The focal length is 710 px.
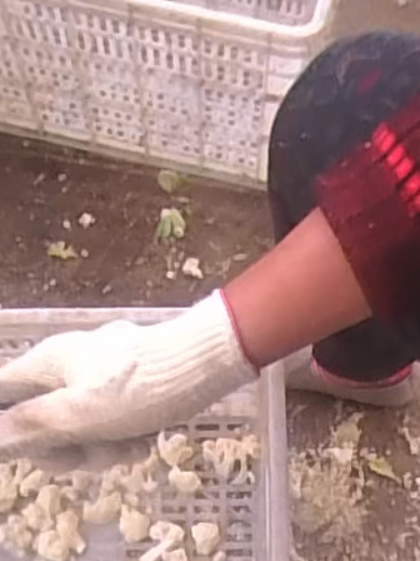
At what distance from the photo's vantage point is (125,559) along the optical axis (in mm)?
768

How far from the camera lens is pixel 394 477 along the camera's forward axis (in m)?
0.82

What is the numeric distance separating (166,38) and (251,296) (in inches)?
24.31

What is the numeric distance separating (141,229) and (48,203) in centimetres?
15.1

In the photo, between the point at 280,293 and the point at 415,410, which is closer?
the point at 280,293

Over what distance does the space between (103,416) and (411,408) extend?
58.3 centimetres

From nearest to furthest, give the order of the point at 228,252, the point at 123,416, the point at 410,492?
1. the point at 123,416
2. the point at 410,492
3. the point at 228,252

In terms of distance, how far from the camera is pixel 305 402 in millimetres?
855

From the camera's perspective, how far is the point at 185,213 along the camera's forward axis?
1027 millimetres

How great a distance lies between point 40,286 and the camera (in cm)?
99.5

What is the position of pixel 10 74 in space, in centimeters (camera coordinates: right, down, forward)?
(-27.0, -27.3, 103.4)

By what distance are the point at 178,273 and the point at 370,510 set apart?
0.41 m

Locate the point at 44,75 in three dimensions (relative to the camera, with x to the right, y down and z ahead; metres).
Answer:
(-0.223, -0.270, 1.028)

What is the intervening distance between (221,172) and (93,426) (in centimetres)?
72.1

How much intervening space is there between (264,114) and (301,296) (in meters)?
0.68

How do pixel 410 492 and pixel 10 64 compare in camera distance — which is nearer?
pixel 410 492

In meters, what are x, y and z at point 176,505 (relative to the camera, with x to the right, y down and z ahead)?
(-0.039, 0.263, 0.801)

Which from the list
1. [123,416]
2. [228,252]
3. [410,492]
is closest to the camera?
[123,416]

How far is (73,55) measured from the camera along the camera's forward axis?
3.150ft

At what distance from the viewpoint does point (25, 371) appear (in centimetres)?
38.9

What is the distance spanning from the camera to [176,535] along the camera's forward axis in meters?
0.77

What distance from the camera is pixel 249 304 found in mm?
370
